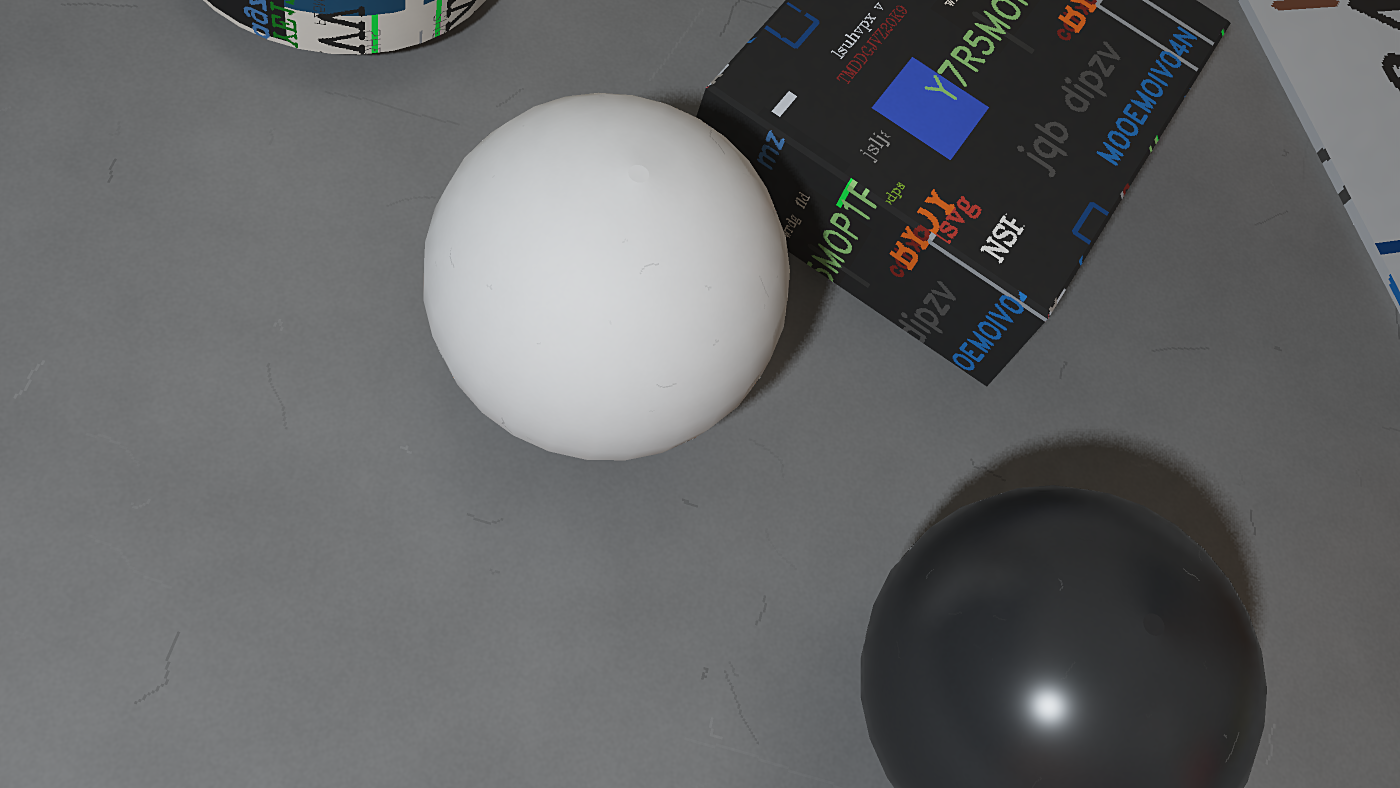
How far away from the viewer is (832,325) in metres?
0.25

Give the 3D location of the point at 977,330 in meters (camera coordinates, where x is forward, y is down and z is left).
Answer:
(0.241, -0.011, -0.049)

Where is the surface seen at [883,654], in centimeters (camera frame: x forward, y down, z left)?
(18.9, 3.6, -2.6)

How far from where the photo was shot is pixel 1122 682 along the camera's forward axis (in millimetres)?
170

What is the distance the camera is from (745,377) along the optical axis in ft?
0.66

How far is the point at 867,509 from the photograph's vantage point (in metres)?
0.24

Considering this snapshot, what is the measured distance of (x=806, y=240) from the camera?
0.25 m

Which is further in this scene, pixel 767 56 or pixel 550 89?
pixel 550 89

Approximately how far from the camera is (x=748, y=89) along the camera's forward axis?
235mm

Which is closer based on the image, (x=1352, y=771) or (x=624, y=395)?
(x=624, y=395)

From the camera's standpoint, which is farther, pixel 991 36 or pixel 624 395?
pixel 991 36

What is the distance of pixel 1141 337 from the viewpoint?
0.869ft

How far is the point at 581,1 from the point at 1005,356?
11.1 centimetres

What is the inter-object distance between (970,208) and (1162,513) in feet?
0.22

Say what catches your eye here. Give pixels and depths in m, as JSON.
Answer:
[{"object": "ball", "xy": [1061, 652], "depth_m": 0.172}]

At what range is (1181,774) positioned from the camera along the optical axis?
17.2 centimetres

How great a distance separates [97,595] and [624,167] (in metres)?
0.10

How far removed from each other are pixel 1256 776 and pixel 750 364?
115mm
